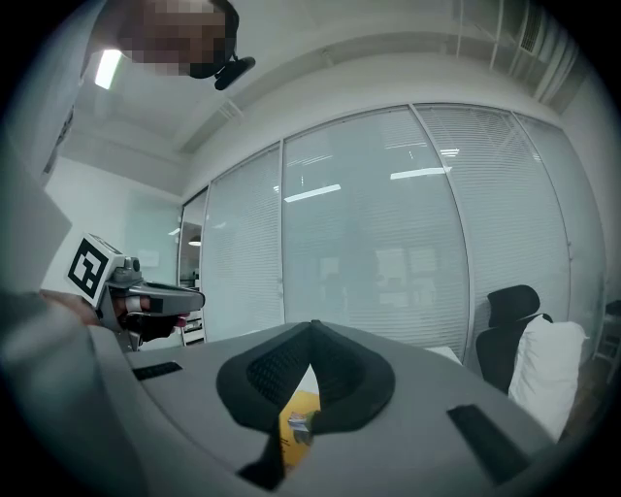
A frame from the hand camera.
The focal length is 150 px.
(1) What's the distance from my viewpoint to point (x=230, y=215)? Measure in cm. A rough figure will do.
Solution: roughly 120cm
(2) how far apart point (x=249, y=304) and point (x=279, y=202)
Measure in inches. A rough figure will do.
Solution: roughly 30in
